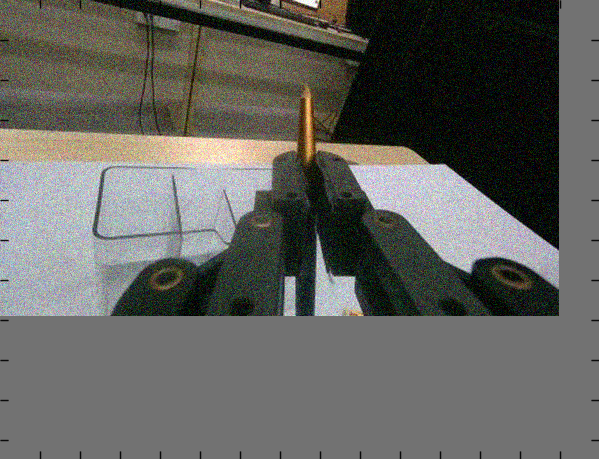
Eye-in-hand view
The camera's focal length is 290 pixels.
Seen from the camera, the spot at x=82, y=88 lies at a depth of 123 centimeters.
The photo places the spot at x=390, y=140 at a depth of 166 centimeters.
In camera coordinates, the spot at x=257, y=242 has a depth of 6 centimeters.
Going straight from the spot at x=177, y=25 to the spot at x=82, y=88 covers 49 centimeters.
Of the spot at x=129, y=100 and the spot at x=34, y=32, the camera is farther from the spot at x=129, y=100.
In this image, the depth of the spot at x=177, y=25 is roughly 124 centimeters.
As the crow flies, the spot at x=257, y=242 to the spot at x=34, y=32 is 142 centimeters.
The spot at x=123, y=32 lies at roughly 117 centimeters from the camera.
